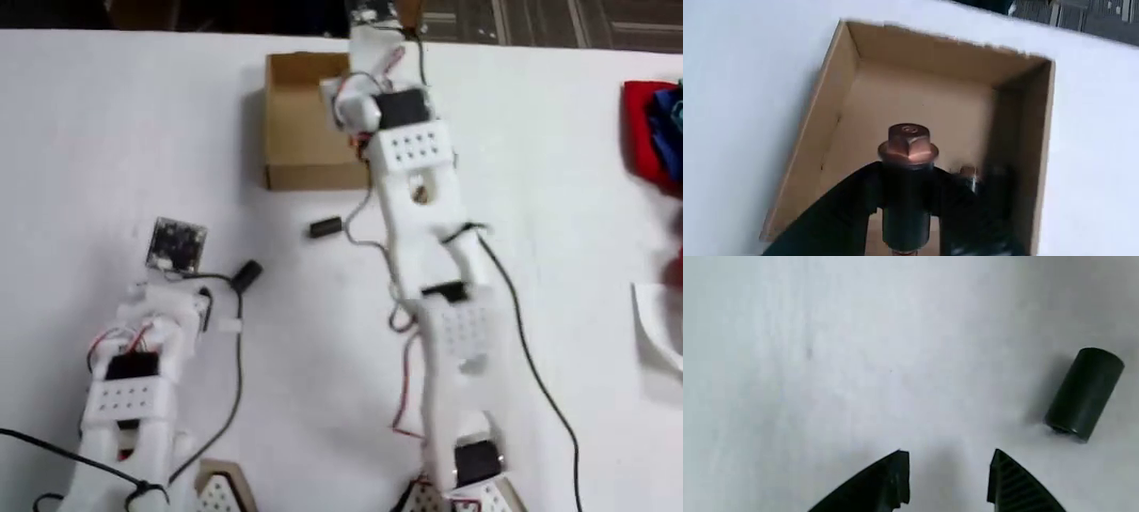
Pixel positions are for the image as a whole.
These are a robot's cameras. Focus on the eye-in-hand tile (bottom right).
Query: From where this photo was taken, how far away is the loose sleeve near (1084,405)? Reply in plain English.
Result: From where the picture was taken, the loose sleeve near (1084,405) is about 13.3 cm away.
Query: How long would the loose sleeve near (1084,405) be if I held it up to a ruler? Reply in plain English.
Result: Judging from the image, the loose sleeve near (1084,405) is about 3.5 cm long.
